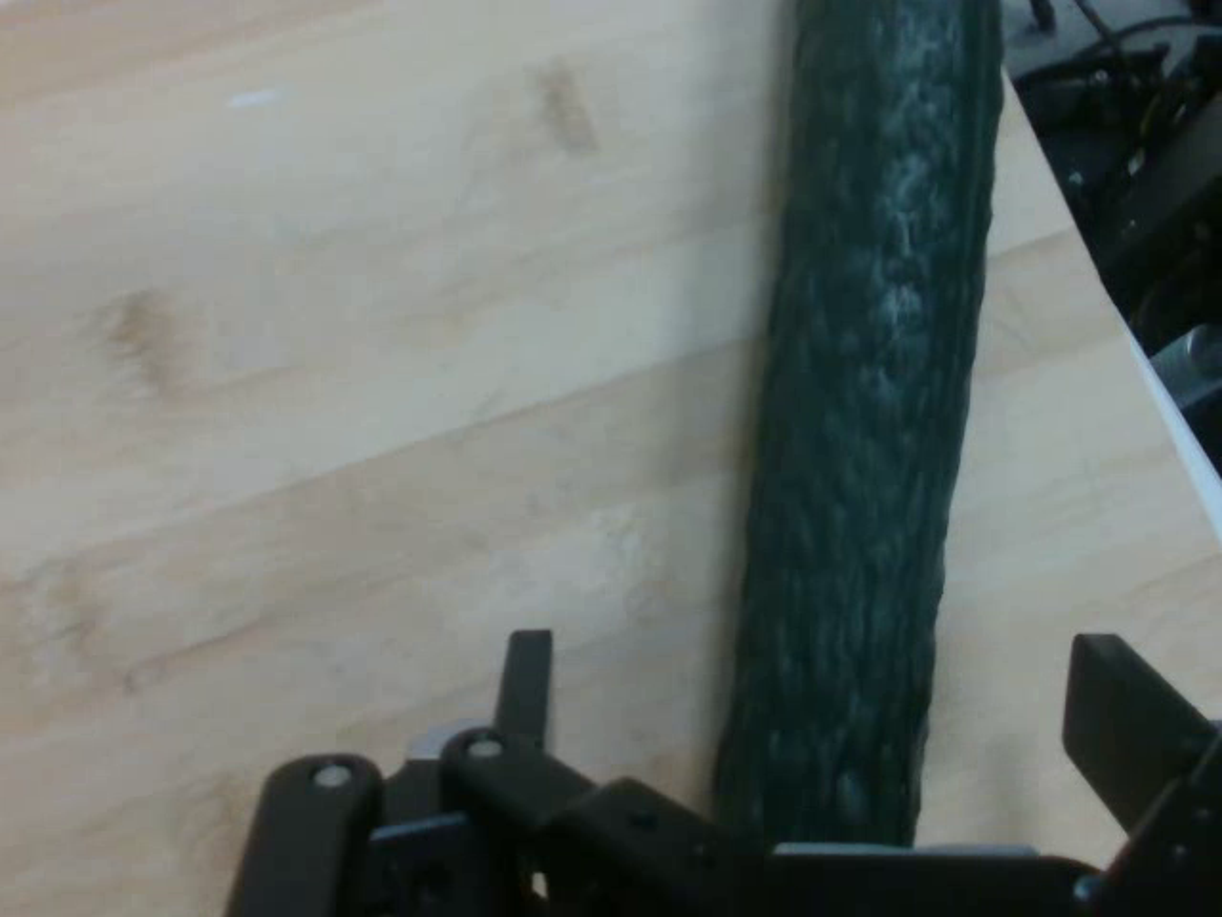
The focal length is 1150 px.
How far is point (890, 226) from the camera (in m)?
0.21
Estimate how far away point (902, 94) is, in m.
0.21
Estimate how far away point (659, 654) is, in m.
0.22
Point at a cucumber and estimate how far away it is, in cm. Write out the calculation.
Position in the image: (898, 77)
Edge pixels: (760, 408), (963, 429)
Apparent size = sqrt((963 - 760)**2 + (429 - 408)**2) = 204 px
Physical size ~ 3.6 cm
Distance from the camera = focal length * physical size / apparent size = 1150 * 3.6 / 204 = 20.3 cm
